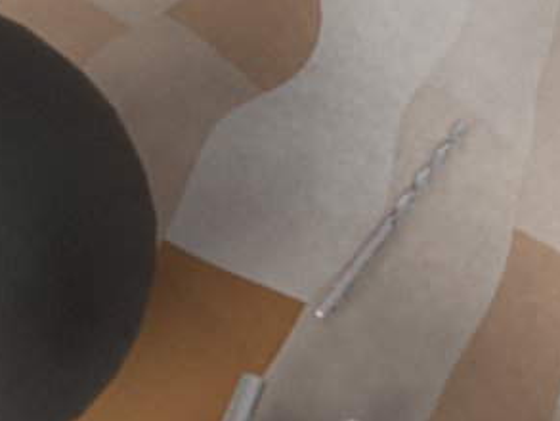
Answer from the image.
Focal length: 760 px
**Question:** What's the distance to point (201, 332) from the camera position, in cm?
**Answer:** Looks like 13.9 cm.

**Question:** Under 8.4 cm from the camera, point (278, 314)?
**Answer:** nope

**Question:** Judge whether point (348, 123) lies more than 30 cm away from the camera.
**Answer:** nope

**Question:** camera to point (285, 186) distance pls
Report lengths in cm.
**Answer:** Looks like 15.6 cm.

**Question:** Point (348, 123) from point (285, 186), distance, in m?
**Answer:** About 0.022 m apart.

